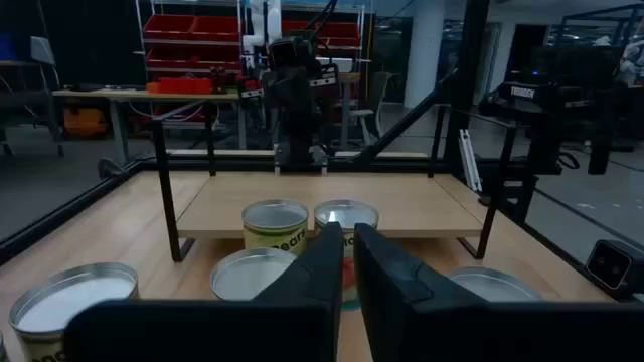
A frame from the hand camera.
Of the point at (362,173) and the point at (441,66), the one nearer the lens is the point at (362,173).
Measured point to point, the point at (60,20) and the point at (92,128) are 4.9 feet apart.
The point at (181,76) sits 11.0 feet from the camera.
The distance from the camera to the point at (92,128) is 14.2 feet.
